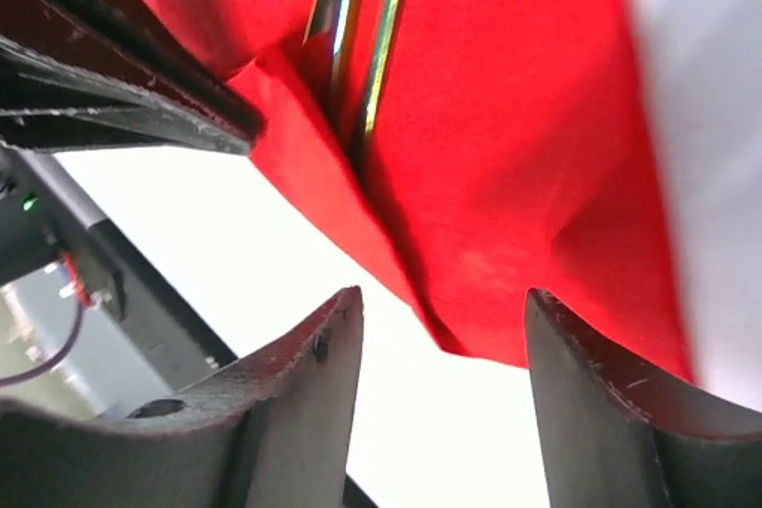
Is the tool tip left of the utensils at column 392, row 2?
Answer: No.
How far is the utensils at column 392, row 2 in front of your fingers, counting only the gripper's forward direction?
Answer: ~64 millimetres.
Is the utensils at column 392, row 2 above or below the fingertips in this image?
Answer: Above.
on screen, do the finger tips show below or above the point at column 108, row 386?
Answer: Above.
